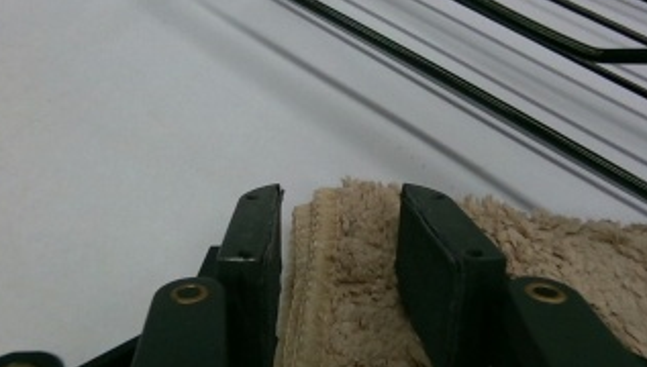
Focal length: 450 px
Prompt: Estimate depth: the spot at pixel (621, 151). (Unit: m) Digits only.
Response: 0.150

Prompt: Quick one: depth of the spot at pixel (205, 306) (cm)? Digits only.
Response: 6.3

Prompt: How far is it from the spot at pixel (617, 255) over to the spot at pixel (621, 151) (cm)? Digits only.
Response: 7.0

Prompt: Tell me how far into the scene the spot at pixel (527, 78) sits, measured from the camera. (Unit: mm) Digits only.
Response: 165

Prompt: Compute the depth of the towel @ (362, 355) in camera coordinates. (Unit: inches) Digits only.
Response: 3.3

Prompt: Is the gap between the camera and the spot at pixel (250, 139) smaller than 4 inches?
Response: No

